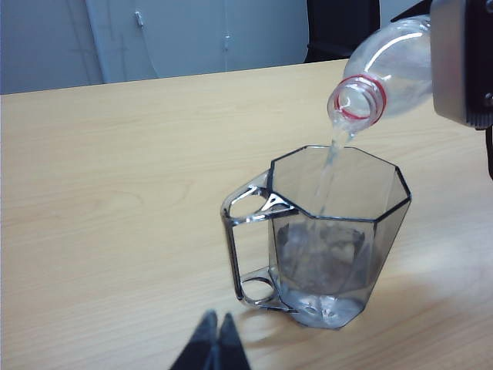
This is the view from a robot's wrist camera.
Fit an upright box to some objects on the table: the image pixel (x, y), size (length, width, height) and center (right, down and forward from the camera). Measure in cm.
transparent gray pitcher: [327, 257], [9.7, 6.9, 10.5], [4.0, 3.9, 22.8] cm

